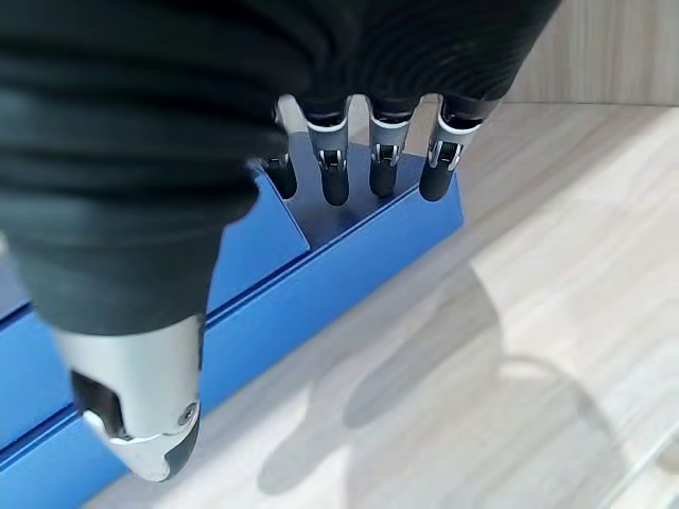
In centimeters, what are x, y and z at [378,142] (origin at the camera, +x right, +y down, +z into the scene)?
(2.5, -5.9, 15.5)

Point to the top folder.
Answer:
(350, 256)

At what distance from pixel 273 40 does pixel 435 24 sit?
0.112 feet

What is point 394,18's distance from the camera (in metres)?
0.059

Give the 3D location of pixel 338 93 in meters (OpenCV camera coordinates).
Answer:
(0.004, -0.041, 0.077)

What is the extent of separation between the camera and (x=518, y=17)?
0.062 meters

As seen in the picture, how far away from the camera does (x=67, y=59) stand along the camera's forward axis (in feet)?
0.111

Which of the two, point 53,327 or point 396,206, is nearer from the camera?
point 53,327

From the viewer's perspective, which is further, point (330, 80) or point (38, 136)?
point (330, 80)

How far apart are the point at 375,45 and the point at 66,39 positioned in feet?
0.165

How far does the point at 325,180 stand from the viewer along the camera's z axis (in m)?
0.169

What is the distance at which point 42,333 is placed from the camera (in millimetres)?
116

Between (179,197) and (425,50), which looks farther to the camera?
(425,50)

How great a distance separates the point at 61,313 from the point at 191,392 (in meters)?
0.032

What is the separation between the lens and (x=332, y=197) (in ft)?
0.567

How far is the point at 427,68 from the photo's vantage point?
2.77 inches

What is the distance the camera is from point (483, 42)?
6.6 centimetres

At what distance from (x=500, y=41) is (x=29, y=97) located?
78 millimetres
